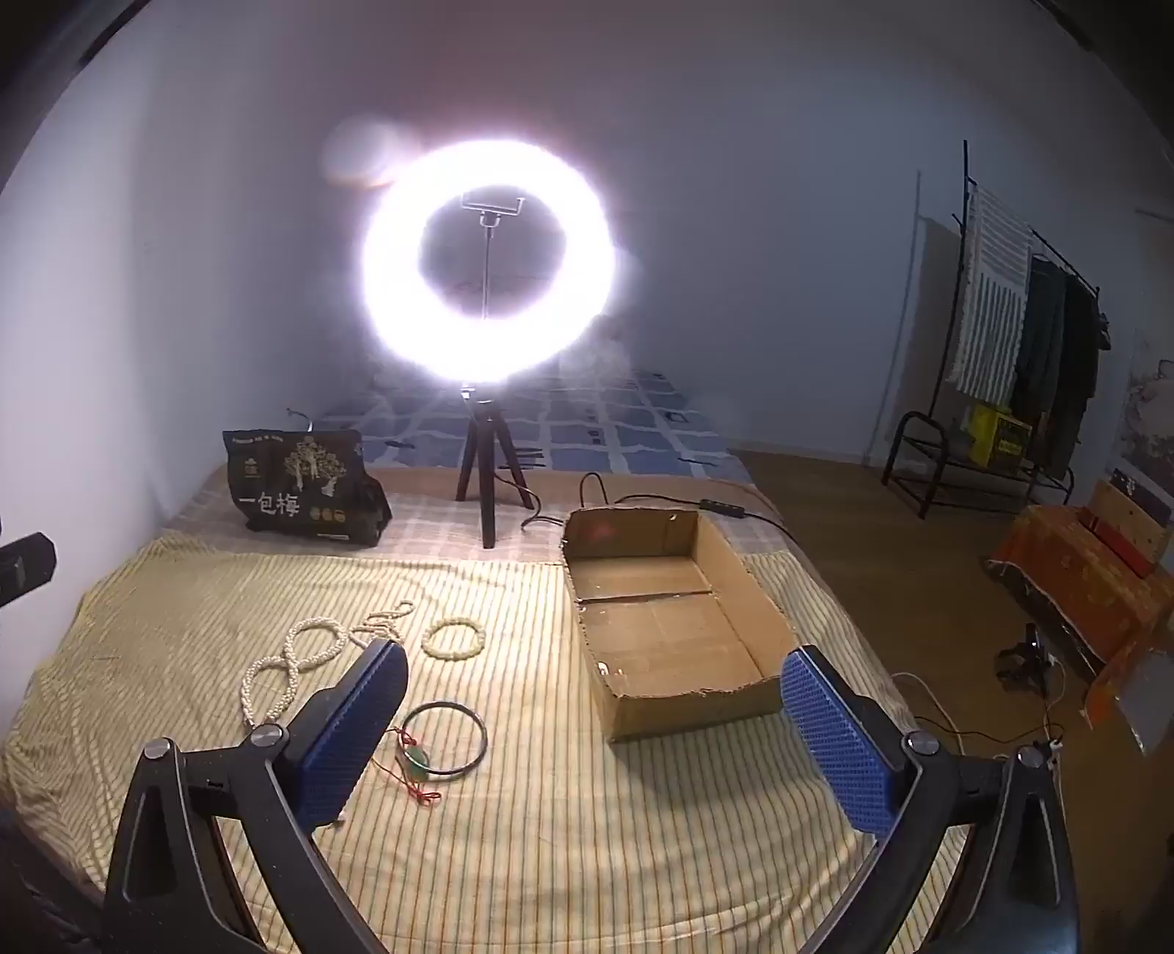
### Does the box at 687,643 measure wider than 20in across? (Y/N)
N.

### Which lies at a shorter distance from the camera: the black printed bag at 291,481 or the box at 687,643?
box

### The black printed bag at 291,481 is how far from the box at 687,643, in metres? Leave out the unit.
0.507

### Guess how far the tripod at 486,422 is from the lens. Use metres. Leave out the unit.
0.536

